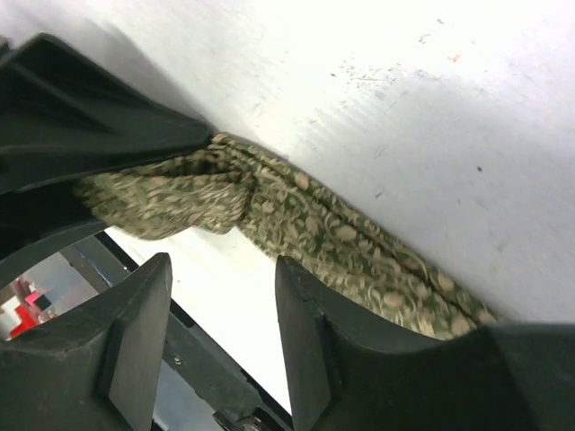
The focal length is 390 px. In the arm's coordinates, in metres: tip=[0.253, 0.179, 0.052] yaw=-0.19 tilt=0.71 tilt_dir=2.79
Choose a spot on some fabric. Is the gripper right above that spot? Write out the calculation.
Fabric: at (220, 189)
Spot straight below the gripper: (270, 218)
Error right in the image ≈ -0.019 m
Error up in the image ≈ 0.013 m
Image right, in the arm's axes = (cos(yaw), sin(yaw)) = (cos(-0.19), sin(-0.19)) = (0.982, -0.189)
Image up, in the arm's axes = (-sin(yaw), cos(yaw)) = (0.189, 0.982)
Move = error right * image right + error up * image up = -0.019 * (0.982, -0.189) + 0.013 * (0.189, 0.982) = (-0.016, 0.016) m
New position = tip + move = (0.253, 0.179) + (-0.016, 0.016) = (0.237, 0.195) m
Length of the move = sqrt((-0.016)^2 + 0.016^2) = 0.023 m
Lined up (within 0.02 m)? 0.023 >= 0.02, so no
